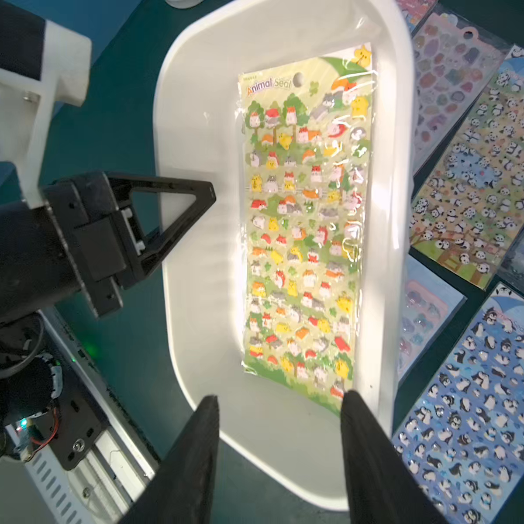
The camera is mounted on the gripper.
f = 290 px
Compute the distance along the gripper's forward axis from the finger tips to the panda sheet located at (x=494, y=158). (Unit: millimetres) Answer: About 249 mm.
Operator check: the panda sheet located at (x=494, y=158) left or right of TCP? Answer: Easy: right.
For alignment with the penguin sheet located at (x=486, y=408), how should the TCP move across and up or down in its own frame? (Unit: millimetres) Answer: It's 196 mm to the right and 157 mm down.
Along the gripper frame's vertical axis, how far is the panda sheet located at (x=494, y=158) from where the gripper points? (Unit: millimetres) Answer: The up/down offset of the panda sheet located at (x=494, y=158) from the tool axis, in the tool frame, is 31 mm up.
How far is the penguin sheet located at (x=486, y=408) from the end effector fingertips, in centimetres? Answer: 27.9 cm away.
